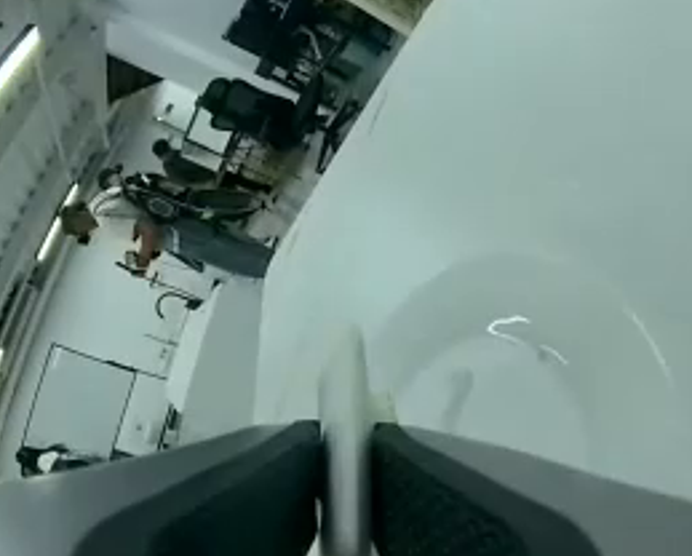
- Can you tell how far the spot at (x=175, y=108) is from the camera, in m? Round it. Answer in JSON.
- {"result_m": 4.84}
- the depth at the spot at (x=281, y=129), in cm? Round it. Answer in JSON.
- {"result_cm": 287}
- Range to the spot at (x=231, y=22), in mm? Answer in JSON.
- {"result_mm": 3818}
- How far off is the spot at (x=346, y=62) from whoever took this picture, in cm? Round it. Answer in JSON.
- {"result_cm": 342}
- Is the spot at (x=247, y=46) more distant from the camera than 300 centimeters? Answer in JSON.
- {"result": true}
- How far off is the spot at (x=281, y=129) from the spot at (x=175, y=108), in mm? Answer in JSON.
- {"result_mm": 2885}
